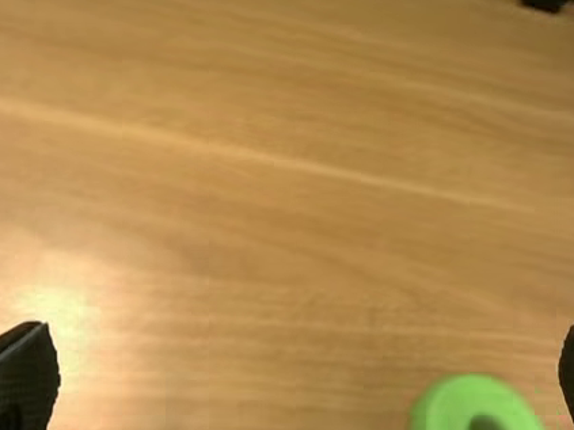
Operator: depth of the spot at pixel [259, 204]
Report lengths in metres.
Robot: 0.270
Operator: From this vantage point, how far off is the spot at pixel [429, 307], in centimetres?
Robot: 25.2
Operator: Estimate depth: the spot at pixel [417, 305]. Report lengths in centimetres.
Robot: 25.1
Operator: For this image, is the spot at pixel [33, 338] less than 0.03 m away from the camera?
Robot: no
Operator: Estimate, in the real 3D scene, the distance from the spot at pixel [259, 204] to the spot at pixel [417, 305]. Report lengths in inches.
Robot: 3.6
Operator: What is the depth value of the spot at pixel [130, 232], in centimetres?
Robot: 24.2
